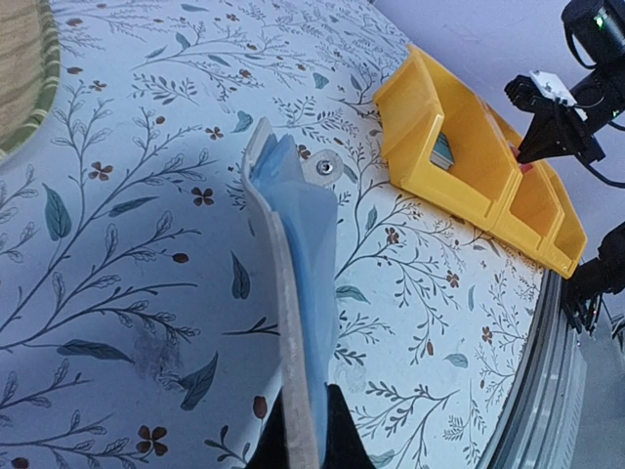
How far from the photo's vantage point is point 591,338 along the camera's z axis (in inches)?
16.56

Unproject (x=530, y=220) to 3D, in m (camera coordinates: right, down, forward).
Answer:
(0.282, -0.012, 0.361)

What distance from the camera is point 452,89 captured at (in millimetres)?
350

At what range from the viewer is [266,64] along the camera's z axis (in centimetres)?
29.0

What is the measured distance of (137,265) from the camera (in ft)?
0.485

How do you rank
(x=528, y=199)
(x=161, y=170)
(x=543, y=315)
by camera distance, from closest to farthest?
(x=161, y=170), (x=543, y=315), (x=528, y=199)

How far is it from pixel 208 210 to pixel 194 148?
0.047 meters

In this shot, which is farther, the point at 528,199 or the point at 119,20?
the point at 528,199

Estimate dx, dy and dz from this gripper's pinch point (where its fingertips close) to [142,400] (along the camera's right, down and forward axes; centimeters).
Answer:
(-7.3, 2.2, 2.6)

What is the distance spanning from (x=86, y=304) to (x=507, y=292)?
370mm

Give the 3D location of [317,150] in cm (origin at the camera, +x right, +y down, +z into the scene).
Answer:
(0.7, -6.3, 26.1)

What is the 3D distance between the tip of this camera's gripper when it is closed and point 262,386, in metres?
0.066

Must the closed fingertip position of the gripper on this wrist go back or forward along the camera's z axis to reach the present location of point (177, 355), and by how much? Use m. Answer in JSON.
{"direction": "forward", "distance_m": 0.044}

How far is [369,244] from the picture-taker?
23.7 centimetres

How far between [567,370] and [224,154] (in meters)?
0.472

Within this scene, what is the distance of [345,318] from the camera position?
0.195m

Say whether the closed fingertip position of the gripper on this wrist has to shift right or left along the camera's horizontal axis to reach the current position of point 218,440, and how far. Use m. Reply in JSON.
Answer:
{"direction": "left", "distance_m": 0.042}

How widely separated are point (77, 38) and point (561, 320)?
64.2 cm

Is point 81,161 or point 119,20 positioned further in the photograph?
point 119,20

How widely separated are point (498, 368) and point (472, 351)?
43 mm

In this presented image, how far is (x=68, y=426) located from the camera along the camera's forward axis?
0.096 m

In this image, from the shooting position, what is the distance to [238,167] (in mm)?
211

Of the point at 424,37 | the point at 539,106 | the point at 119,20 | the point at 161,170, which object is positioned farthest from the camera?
the point at 424,37

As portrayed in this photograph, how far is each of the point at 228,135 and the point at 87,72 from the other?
11.7cm

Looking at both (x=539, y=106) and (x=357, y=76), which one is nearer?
(x=539, y=106)

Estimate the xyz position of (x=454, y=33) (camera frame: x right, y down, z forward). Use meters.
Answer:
(0.332, -0.449, 0.623)

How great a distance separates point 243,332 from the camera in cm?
16.0
